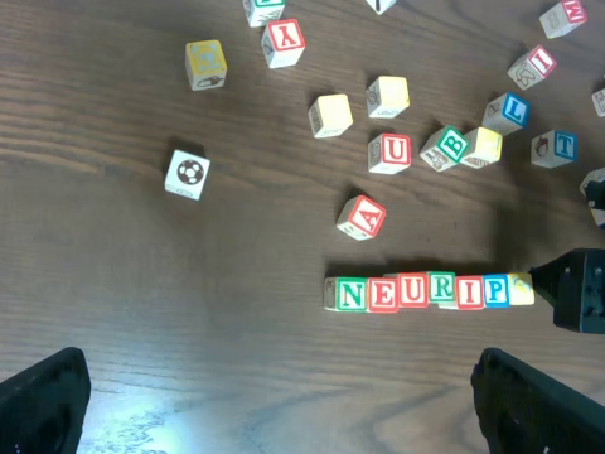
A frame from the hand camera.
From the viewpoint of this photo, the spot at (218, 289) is 14.0 inches away.
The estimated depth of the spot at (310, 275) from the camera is 15.1 inches.
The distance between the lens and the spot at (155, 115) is 14.3 inches.
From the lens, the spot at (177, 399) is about 13.1 inches away.
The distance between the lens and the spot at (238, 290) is 14.2 inches.
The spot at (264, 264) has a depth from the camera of 14.7 inches.
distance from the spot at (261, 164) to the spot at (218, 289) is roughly 4.8 inches
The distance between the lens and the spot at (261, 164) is 15.2 inches.
